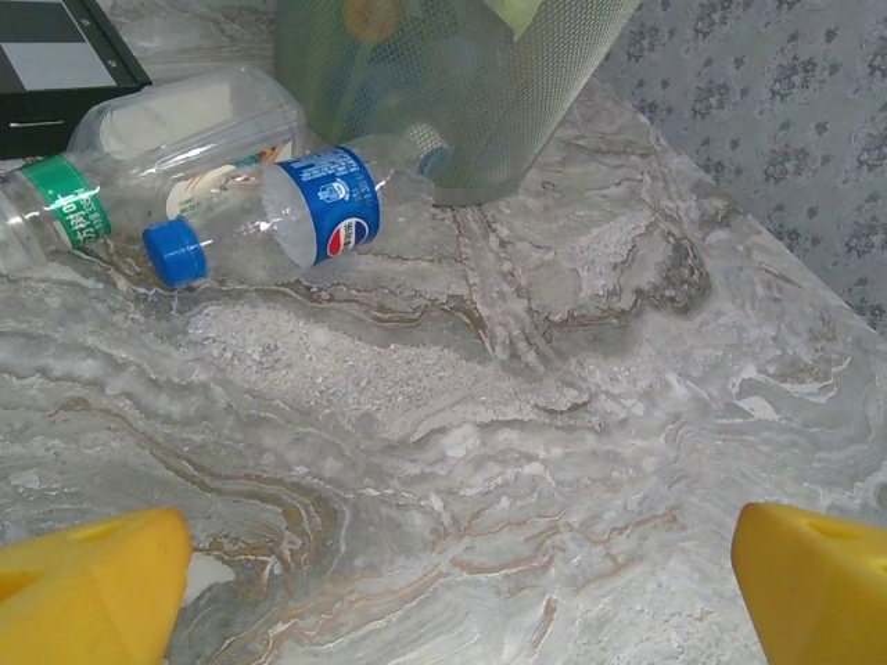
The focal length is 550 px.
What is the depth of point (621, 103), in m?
0.61
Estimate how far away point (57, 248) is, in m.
0.25
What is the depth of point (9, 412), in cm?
21.8
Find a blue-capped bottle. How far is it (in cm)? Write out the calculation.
Position in the image: (272, 220)
Edge pixels: (147, 254), (432, 183)
Apparent size = sqrt((432 - 147)^2 + (254 - 183)^2) = 294 px
Actual size ≈ 15.5 cm
Distance = focal length * actual size / apparent size = 550 * 15.5 / 294 = 29.0 cm
